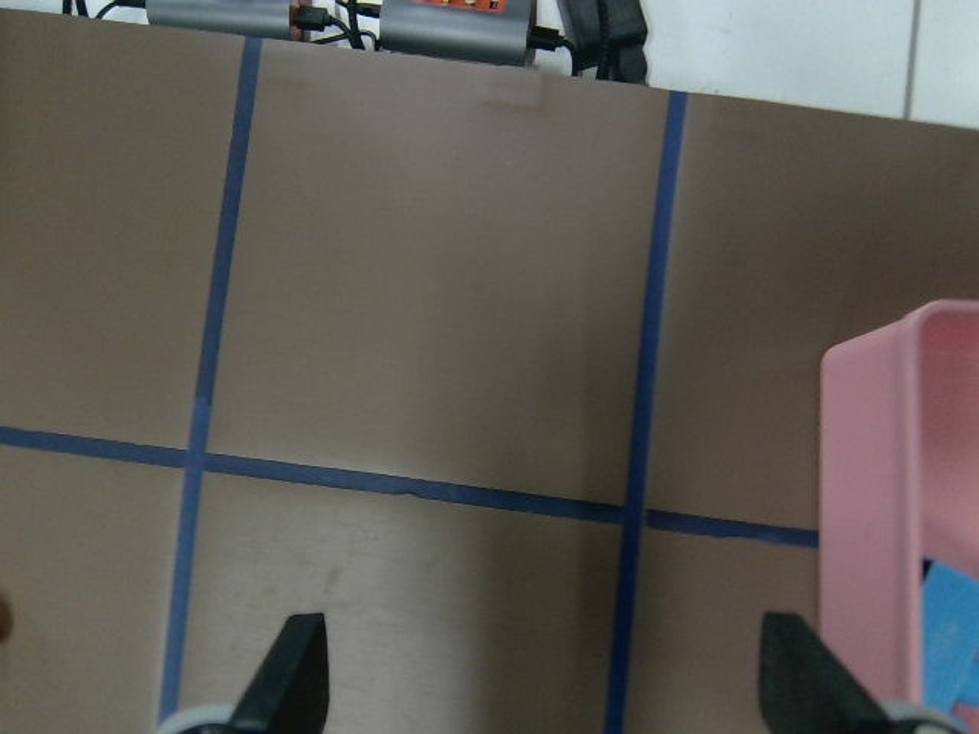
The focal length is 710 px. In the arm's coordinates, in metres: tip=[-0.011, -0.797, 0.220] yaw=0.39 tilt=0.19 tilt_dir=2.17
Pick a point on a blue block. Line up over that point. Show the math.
Blue block: at (950, 589)
Going straight down, the gripper lands at: (537, 502)
Gap right in the image: about 0.216 m
Gap up in the image: about -0.047 m
Image right, in the arm's axes = (cos(yaw), sin(yaw)) = (cos(0.39), sin(0.39)) = (0.925, 0.380)
Image up, in the arm's axes = (-sin(yaw), cos(yaw)) = (-0.380, 0.925)
Move = gap right * image right + gap up * image up = 0.216 * (0.925, 0.380) + (-0.047) * (-0.380, 0.925) = (0.218, 0.039) m
New position = tip + move = (-0.011, -0.797) + (0.218, 0.039) = (0.207, -0.758) m
Distance to move = sqrt(0.218^2 + 0.039^2) = 0.221 m
Lined up before the move (within 0.02 m)? 0.221 >= 0.02, so no
